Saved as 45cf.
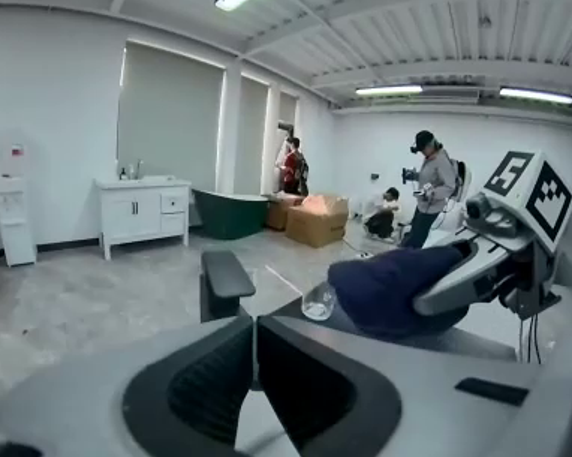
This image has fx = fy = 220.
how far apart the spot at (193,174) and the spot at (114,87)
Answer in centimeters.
152 centimetres
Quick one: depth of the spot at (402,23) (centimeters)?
186 centimetres
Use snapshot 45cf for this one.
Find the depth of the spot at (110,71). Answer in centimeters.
167 centimetres
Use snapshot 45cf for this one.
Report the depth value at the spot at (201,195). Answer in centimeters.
267 centimetres
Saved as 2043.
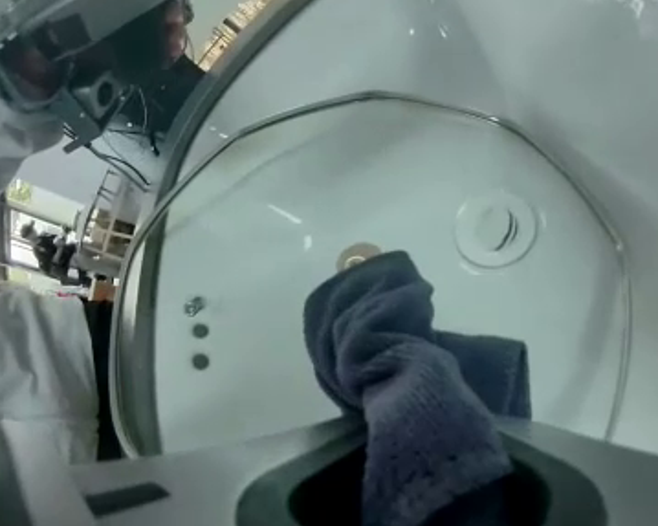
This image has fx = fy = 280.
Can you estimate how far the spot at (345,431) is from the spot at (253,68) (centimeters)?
32 centimetres
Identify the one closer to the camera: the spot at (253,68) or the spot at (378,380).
The spot at (378,380)
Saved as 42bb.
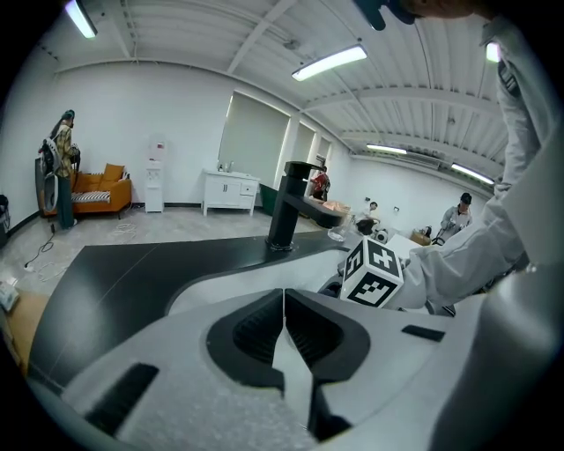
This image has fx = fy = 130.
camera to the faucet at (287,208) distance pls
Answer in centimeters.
24 centimetres
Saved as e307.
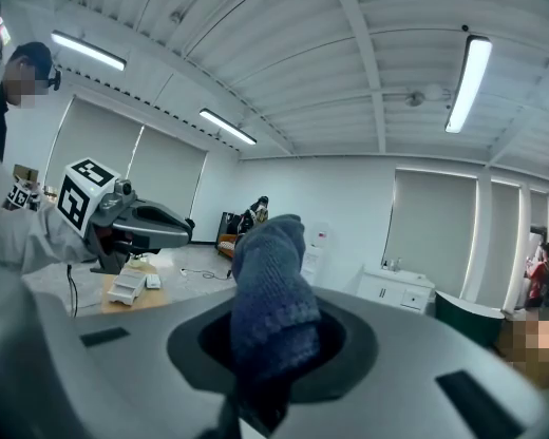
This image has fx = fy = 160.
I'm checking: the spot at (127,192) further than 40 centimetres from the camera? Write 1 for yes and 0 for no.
0
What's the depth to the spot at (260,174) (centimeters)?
386 centimetres
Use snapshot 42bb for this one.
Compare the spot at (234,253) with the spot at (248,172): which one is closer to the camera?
The spot at (234,253)
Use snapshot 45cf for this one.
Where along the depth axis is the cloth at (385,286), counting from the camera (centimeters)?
20 centimetres
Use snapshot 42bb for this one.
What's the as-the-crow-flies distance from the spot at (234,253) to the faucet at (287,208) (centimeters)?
12 centimetres
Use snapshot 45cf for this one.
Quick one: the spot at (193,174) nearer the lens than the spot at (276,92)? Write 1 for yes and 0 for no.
1
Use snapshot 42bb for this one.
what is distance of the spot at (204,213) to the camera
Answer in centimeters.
212 centimetres
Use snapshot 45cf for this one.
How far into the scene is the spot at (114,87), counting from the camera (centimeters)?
177 centimetres
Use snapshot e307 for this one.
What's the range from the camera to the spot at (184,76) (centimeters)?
129 centimetres
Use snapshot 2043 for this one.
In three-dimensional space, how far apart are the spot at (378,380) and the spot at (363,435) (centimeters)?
2 centimetres
